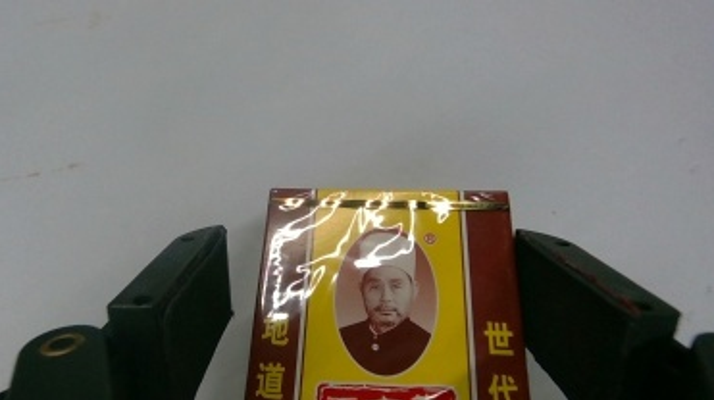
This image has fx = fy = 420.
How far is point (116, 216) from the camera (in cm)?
13.4
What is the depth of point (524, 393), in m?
0.084
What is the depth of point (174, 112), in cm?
14.8
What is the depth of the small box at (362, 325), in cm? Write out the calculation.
Actual size ≈ 5.7 cm
Endpoints: (255, 325), (520, 325)
Size in pixels = 520 − 255 = 265 px
Depth = focal length × actual size ÷ size in pixels = 420 × 5.7 ÷ 265 = 9.0 cm
